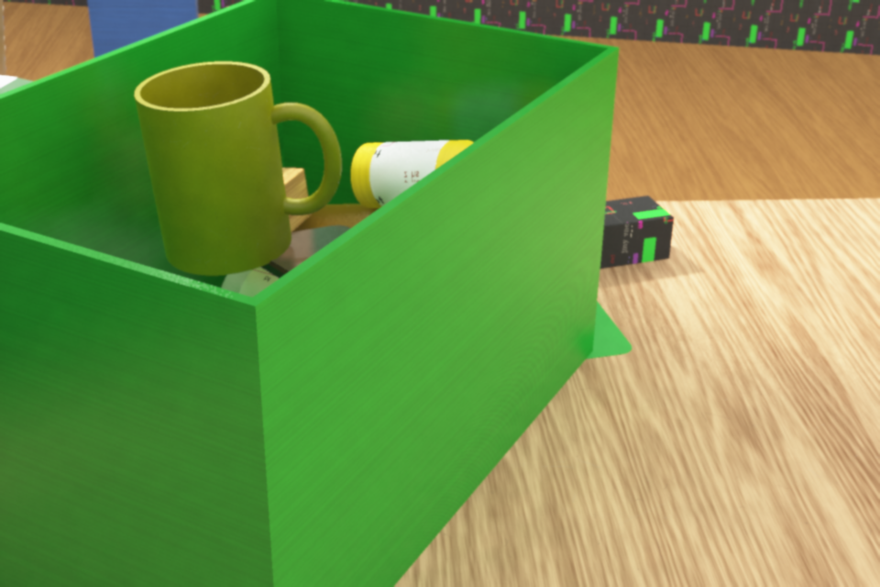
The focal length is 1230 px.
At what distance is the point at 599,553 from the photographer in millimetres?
677

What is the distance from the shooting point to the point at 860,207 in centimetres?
108.9

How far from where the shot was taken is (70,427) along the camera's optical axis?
556 mm

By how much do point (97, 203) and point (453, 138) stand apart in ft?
0.794

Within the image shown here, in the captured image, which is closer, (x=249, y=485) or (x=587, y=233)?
(x=249, y=485)

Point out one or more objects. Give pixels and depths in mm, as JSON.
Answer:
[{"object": "mug", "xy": [225, 165], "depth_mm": 688}]

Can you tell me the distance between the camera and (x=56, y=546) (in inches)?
23.74

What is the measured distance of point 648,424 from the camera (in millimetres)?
788

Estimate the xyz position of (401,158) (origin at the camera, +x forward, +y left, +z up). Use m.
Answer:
(0.782, 0.025, 0.086)

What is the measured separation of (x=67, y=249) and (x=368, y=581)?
232 mm

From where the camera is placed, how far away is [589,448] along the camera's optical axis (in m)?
0.764

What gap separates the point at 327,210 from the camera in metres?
0.839

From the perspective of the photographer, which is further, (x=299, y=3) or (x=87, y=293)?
(x=299, y=3)

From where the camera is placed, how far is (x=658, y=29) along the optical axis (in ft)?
13.438

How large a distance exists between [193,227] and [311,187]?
8.77 inches

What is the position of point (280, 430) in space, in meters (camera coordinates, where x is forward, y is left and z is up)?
(0.505, 0.066, -0.056)

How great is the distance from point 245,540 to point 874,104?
342.7cm

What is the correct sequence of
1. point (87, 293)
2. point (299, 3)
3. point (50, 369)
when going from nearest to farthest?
point (87, 293) → point (50, 369) → point (299, 3)
